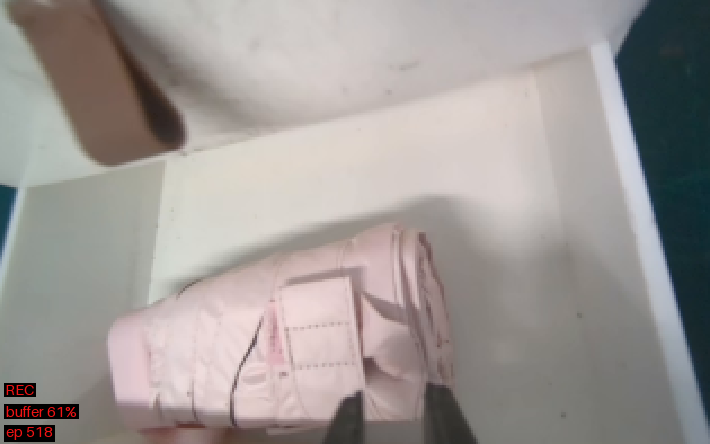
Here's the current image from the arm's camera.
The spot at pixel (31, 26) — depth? roughly 8.1 cm
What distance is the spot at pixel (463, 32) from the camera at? roughly 9.1 cm
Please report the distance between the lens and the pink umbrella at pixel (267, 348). roughly 12.6 cm
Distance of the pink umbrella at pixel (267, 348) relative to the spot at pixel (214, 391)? roughly 2.9 cm
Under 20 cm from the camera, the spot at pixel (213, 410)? yes
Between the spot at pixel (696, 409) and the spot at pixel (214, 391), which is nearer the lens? the spot at pixel (696, 409)
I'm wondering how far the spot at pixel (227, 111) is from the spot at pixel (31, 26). roughly 4.6 cm
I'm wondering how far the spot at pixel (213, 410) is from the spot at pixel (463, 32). roughly 14.6 cm
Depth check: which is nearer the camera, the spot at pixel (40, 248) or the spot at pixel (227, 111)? the spot at pixel (227, 111)
